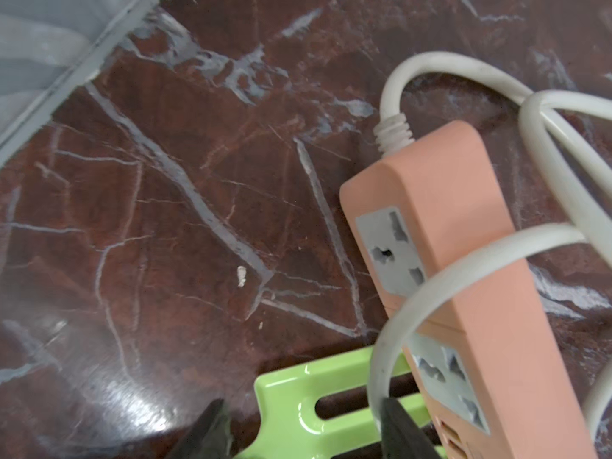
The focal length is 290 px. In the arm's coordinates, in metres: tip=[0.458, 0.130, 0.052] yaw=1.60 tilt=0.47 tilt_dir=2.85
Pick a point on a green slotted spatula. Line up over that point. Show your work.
Green slotted spatula: at (278, 422)
Spot straight below the gripper: (292, 370)
Offset right in the picture ≈ -0.007 m
Offset up in the picture ≈ -0.022 m
Picture right, in the arm's axes = (cos(yaw), sin(yaw)) = (cos(1.60), sin(1.60)) = (-0.029, 1.000)
Picture up, in the arm's axes = (-sin(yaw), cos(yaw)) = (-1.000, -0.029)
Move = offset right × picture right + offset up × picture up = -0.007 × (-0.029, 1.000) + (-0.022) × (-1.000, -0.029) = (0.022, -0.006) m
Goal = tip + move = (0.458, 0.130) + (0.022, -0.006) = (0.480, 0.124) m
Distance to move = √(0.022² + (-0.006)²) = 0.023 m
Lined up to begin with (within 0.02 m)? 0.023 ≥ 0.02, so no
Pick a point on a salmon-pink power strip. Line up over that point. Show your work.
Salmon-pink power strip: at (516, 339)
Spot straight below the gripper: (292, 370)
Offset right in the picture ≈ 0.068 m
Offset up in the picture ≈ 0.024 m
Picture right, in the arm's axes = (cos(yaw), sin(yaw)) = (cos(1.60), sin(1.60)) = (-0.029, 1.000)
Picture up, in the arm's axes = (-sin(yaw), cos(yaw)) = (-1.000, -0.029)
Move = offset right × picture right + offset up × picture up = 0.068 × (-0.029, 1.000) + 0.024 × (-1.000, -0.029) = (-0.026, 0.067) m
Goal = tip + move = (0.458, 0.130) + (-0.026, 0.067) = (0.432, 0.197) m
Distance to move = √((-0.026)² + 0.067²) = 0.072 m
Lined up to begin with (within 0.02 m)? 0.072 ≥ 0.02, so no
